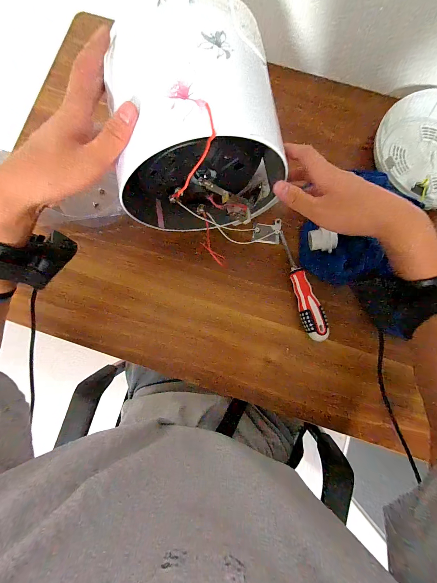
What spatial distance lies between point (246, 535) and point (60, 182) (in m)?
0.370

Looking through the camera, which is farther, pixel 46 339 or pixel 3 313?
pixel 46 339

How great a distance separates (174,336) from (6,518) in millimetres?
302

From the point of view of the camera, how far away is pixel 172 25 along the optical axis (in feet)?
0.683

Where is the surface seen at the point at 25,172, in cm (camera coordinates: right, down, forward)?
(-16.8, -10.3, 20.3)

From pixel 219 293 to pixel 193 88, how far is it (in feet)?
1.040

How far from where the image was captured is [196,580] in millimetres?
157

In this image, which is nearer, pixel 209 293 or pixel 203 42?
pixel 203 42

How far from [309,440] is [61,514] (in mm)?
507

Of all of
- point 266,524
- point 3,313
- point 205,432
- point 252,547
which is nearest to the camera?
point 252,547

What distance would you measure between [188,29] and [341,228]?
0.777 ft

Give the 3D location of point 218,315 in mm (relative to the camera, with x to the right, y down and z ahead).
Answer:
(0, 47, 466)

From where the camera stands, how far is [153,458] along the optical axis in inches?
10.69

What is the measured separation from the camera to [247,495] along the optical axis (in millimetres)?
258

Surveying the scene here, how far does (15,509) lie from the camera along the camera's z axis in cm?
18.5

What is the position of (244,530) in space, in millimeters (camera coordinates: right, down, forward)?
(25, 226, 221)

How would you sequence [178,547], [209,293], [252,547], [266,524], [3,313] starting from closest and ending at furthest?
[178,547], [252,547], [266,524], [3,313], [209,293]

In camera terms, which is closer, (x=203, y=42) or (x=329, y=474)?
(x=203, y=42)

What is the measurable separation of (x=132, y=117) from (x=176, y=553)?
0.362 metres

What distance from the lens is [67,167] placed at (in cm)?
21.3

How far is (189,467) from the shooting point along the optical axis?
0.279 m

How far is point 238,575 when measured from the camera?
16.6 cm

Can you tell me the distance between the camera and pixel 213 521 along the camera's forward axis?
0.739 ft
